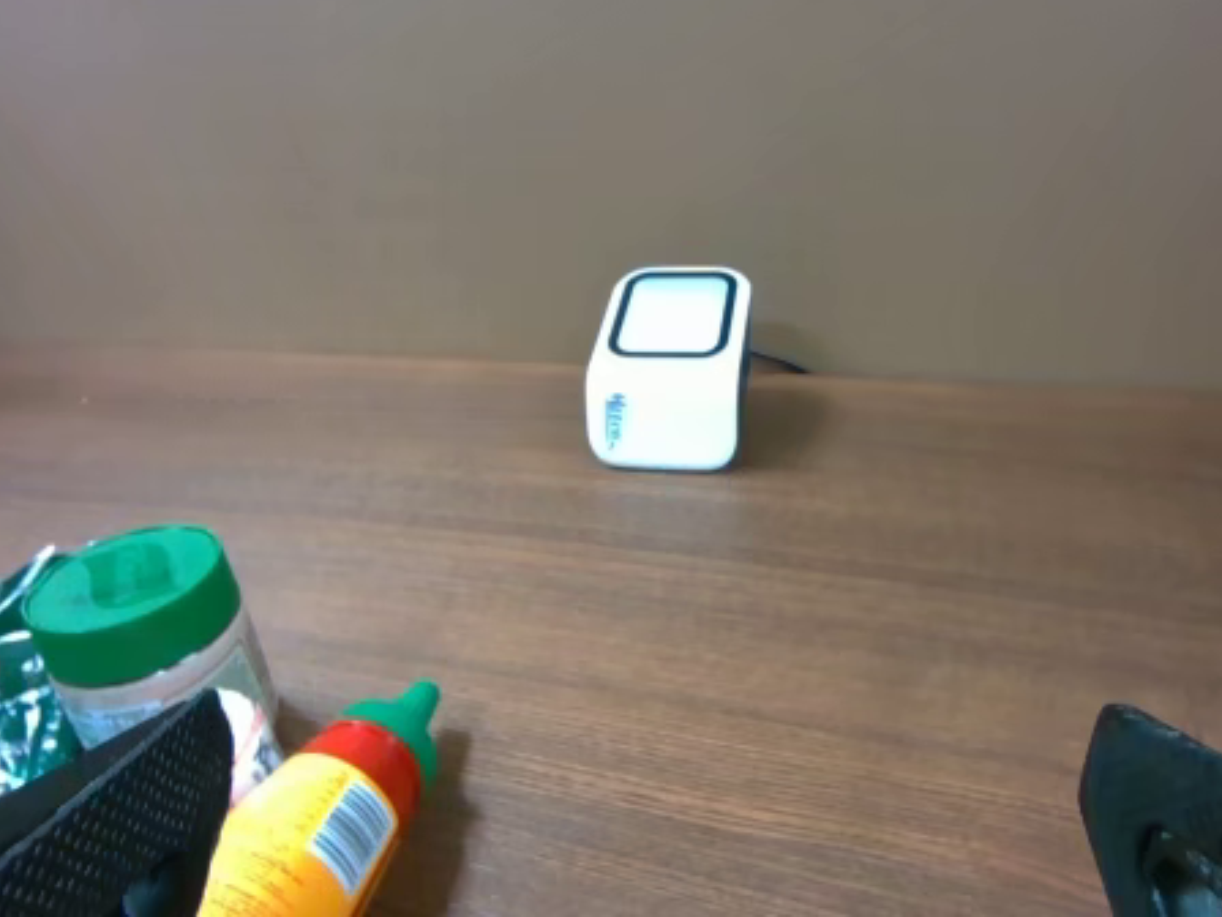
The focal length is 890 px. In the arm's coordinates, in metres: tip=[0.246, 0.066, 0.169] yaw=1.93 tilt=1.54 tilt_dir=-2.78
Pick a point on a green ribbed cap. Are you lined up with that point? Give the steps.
Green ribbed cap: pixel (135, 601)
Going straight down, the gripper lands: below the image
Error right in the image ≈ -0.187 m
Error up in the image ≈ 0.172 m
Image right, in the arm's axes = (cos(yaw), sin(yaw)) = (cos(1.93), sin(1.93)) = (-0.352, 0.936)
Image up, in the arm's axes = (-sin(yaw), cos(yaw)) = (-0.936, -0.352)
Move = error right * image right + error up * image up = -0.187 * (-0.352, 0.936) + 0.172 * (-0.936, -0.352) = (-0.095, -0.236) m
Goal = tip + move = (0.246, 0.066) + (-0.095, -0.236) = (0.151, -0.170) m
Distance to move = sqrt((-0.095)^2 + (-0.236)^2) = 0.254 m
Lined up (within 0.02 m)? 0.254 >= 0.02, so no
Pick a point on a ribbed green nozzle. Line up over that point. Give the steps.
Ribbed green nozzle: pixel (402, 713)
Going straight down, the gripper lands: below the image
Error right in the image ≈ -0.102 m
Error up in the image ≈ 0.166 m
Image right, in the arm's axes = (cos(yaw), sin(yaw)) = (cos(1.93), sin(1.93)) = (-0.352, 0.936)
Image up, in the arm's axes = (-sin(yaw), cos(yaw)) = (-0.936, -0.352)
Move = error right * image right + error up * image up = -0.102 * (-0.352, 0.936) + 0.166 * (-0.936, -0.352) = (-0.119, -0.154) m
Goal = tip + move = (0.246, 0.066) + (-0.119, -0.154) = (0.127, -0.088) m
Distance to move = sqrt((-0.119)^2 + (-0.154)^2) = 0.195 m
Already lined up (within 0.02 m)? 0.195 >= 0.02, so no
